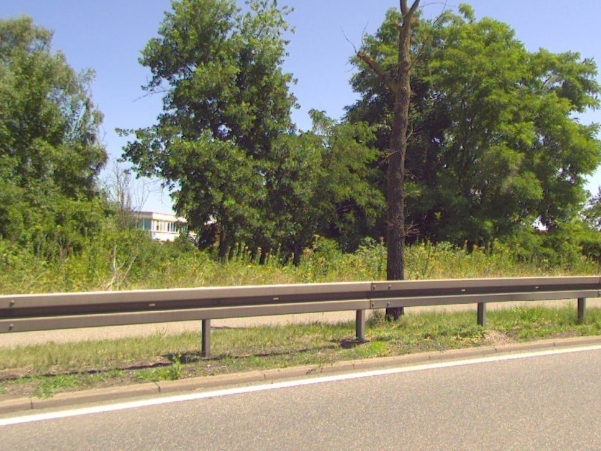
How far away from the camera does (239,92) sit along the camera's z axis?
20.6 meters

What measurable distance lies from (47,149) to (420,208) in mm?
13828

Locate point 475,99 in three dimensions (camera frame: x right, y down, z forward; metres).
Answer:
(6.77, -4.70, 23.83)

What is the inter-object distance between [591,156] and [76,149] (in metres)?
23.1

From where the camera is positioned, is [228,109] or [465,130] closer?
[228,109]

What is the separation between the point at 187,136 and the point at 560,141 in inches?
630

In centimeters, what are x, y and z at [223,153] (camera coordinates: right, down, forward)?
(-248, -223, 1954)

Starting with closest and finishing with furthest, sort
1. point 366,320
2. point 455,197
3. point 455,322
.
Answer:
point 455,322 < point 366,320 < point 455,197

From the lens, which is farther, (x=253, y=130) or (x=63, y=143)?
(x=63, y=143)

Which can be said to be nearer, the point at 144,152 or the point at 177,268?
the point at 177,268

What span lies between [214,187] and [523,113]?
1385 centimetres

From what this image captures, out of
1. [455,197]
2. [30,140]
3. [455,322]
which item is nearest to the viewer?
[455,322]

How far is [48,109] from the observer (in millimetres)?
21806

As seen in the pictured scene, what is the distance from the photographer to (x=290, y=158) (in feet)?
69.5

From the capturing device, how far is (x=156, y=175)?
19.3 m

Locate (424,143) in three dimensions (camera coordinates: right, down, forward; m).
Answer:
(5.20, -3.29, 25.62)

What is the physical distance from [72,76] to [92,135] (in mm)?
2958

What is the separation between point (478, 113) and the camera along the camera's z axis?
2373 cm

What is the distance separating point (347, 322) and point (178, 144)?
11.6 meters

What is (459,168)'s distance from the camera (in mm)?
26963

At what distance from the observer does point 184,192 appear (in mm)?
18787

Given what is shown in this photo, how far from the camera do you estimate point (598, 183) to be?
1282 inches

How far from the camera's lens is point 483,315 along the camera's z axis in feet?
30.4
